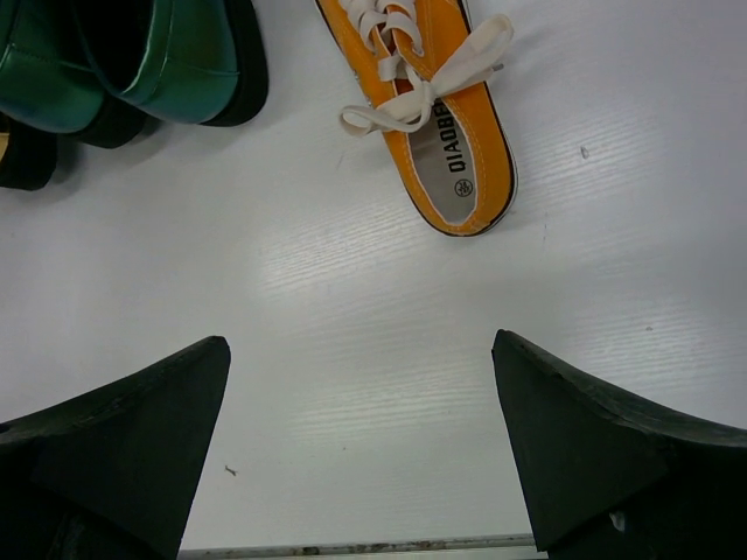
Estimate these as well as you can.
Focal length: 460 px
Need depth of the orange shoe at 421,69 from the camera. About 24.5 centimetres.
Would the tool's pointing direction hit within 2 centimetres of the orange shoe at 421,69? No.
